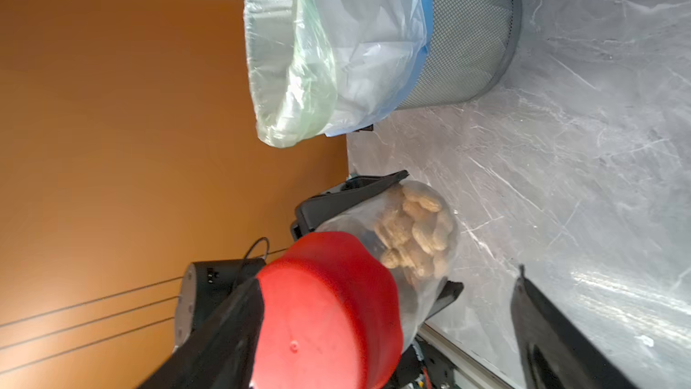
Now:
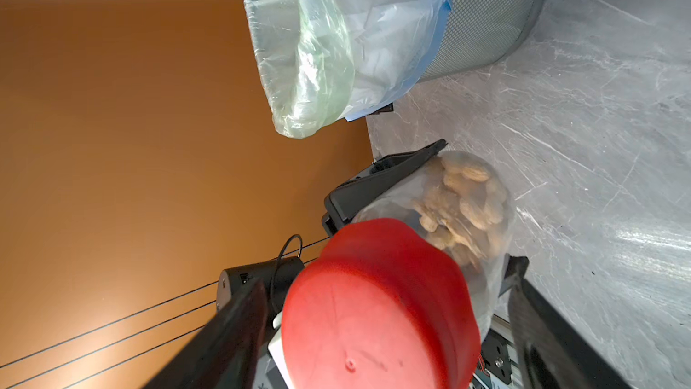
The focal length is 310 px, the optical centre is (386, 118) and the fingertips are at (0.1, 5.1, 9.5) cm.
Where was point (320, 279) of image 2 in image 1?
[280, 273]
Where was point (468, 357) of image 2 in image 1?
[390, 354]
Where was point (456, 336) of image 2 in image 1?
[382, 334]
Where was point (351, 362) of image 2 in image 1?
[295, 345]
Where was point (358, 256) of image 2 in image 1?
[314, 259]
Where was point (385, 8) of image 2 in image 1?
[370, 46]
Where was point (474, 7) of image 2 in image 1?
[450, 51]
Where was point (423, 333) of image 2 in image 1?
[354, 325]
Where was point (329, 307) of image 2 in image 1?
[284, 298]
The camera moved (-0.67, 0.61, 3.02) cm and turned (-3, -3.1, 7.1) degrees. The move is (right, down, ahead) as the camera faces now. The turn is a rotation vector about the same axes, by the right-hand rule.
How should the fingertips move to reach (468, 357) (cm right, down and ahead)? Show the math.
Same point in image 1: (390, 354)
Lens distortion: small
Without the rotation = (390, 354) rotated by (3, 3.1, -7.1) degrees = (434, 327)
Shift in x = 434 - 468 = -34 px
Pixels from centre = 434 - 386 = 48 px
Depth = (focal length * move right - pixels from centre * move ahead) / shift = (310 * (-0.67) - 48 * 3.02) / (-34) = (-207.7 - 144.96) / (-34) = -352.66 / (-34) = 10.4 cm
Right of the camera ~ 2.8 cm
Down from the camera ~ 7.5 cm
From the fingertips = (right, down, depth) - fingertips = (2.8, 7.5, 10.4) - (0.1, 5.1, 9.5) = (2.7, 2.4, 0.9) cm
Would the fingertips close on that exact spot? no
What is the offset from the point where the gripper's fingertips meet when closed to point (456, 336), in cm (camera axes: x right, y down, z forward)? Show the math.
Same point in image 1: (382, 334)
Lens distortion: small
Without the rotation = (382, 334) rotated by (3, 3.1, -7.1) degrees = (424, 309)
Shift in x = 424 - 456 = -32 px
Pixels from centre = 424 - 386 = 38 px
Depth = (focal length * move right - pixels from centre * move ahead) / shift = (310 * (-0.67) - 38 * 3.02) / (-32) = (-207.7 - 114.76) / (-32) = -322.46 / (-32) = 10.1 cm
Right of the camera ~ 2.3 cm
Down from the camera ~ 6.6 cm
From the fingertips = (right, down, depth) - fingertips = (2.3, 6.6, 10.1) - (0.1, 5.1, 9.5) = (2.2, 1.5, 0.6) cm
Would the fingertips close on that exact spot? maybe
